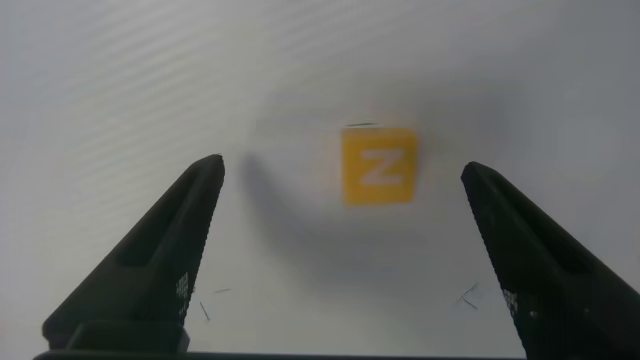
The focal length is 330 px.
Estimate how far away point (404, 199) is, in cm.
13.8
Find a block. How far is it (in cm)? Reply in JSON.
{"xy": [378, 148], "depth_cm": 12.9}
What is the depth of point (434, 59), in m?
0.130
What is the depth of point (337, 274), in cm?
17.1
